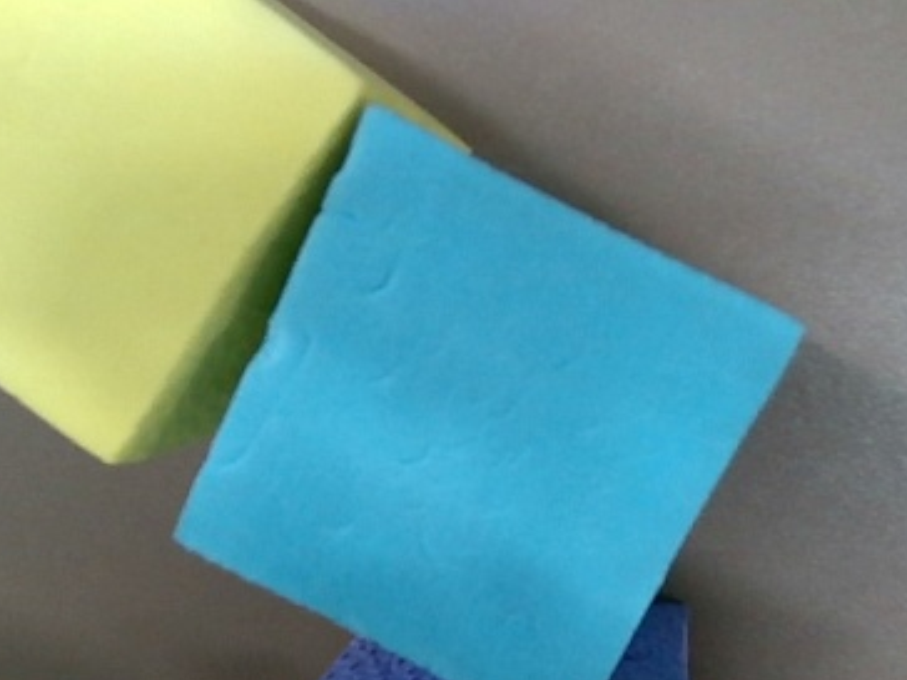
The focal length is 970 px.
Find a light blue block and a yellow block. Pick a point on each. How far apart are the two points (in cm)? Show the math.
Light blue block: pixel (494, 409), depth ≈ 11.8 cm
Yellow block: pixel (46, 125), depth ≈ 11.6 cm
Difference in the image plane ≈ 6.4 cm
Depth difference = 11.8 - 11.6 = 0.2 cm
Total distance = sqrt(difference in the image plane^2 + depth difference^2) = sqrt(6.4^2 + 0.2^2) = 6.4 cm
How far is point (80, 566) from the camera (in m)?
0.191
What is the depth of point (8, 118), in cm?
11.6
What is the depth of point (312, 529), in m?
0.123
